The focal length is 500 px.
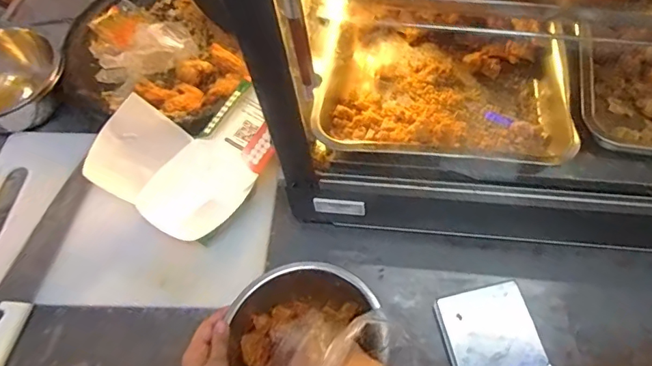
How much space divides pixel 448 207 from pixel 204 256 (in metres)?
0.32

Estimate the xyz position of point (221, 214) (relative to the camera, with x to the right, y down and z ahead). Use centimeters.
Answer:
(-12.5, 3.7, 63.6)

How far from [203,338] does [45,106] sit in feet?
1.54

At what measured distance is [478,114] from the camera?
0.58 meters

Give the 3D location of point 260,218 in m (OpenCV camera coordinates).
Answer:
(-0.085, 0.047, 0.685)

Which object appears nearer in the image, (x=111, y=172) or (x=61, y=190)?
(x=111, y=172)

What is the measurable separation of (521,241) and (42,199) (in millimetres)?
643

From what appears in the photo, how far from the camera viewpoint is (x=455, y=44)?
0.63 metres

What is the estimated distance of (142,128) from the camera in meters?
0.65

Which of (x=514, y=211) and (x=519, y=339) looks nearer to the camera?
(x=519, y=339)

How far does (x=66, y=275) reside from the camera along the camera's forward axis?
0.66m

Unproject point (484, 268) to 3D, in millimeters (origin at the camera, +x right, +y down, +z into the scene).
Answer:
(200, 107, 614)

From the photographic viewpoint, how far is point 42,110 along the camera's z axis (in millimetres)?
783

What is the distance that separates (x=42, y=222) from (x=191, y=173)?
0.21 m

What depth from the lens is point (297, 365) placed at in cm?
46.5

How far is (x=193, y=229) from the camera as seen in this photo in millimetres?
626

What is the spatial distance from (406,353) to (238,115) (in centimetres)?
37.6

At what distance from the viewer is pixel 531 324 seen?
0.56 meters

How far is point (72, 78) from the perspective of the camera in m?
0.78

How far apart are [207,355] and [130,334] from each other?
0.18 metres

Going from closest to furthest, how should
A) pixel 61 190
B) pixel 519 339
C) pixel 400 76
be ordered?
pixel 519 339 → pixel 400 76 → pixel 61 190

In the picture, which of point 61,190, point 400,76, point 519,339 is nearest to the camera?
point 519,339

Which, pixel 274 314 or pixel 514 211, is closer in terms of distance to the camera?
pixel 274 314
